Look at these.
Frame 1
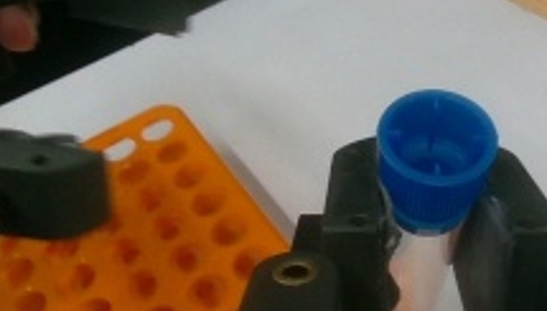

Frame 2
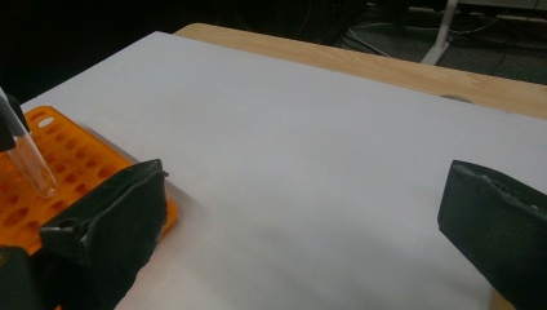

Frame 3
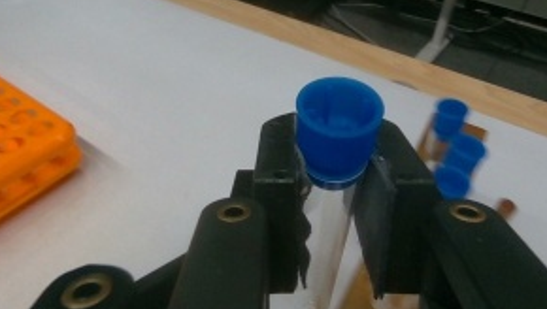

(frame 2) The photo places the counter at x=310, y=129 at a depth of 31 centimeters.
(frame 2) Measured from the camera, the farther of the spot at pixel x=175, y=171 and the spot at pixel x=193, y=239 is the spot at pixel x=175, y=171.
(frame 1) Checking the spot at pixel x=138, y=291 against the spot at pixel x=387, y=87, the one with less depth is the spot at pixel x=138, y=291.
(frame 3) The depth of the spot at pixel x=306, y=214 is 9 centimeters.
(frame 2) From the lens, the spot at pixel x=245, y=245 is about 23 centimeters away.
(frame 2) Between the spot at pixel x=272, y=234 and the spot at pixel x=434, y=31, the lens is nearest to the spot at pixel x=272, y=234.
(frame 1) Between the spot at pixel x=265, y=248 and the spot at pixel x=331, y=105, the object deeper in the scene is the spot at pixel x=331, y=105.
